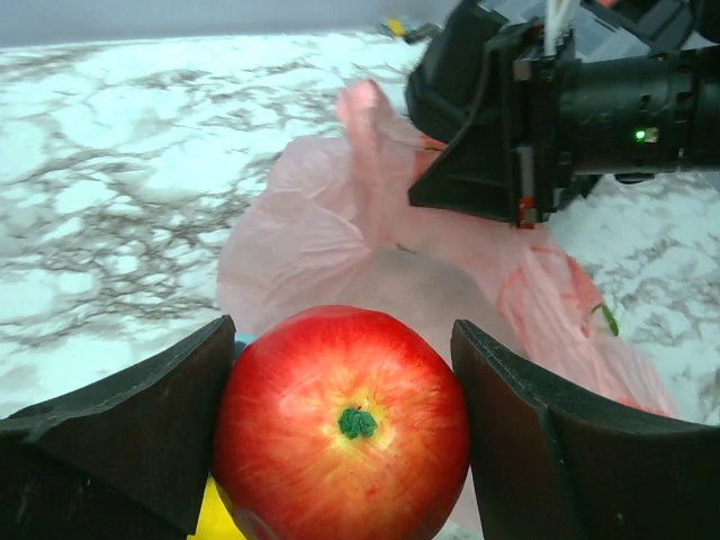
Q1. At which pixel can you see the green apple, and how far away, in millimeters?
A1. not in this picture

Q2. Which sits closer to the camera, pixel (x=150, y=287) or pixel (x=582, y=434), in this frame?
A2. pixel (x=582, y=434)

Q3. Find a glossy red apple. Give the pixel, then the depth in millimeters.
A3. (x=343, y=422), 104 millimeters

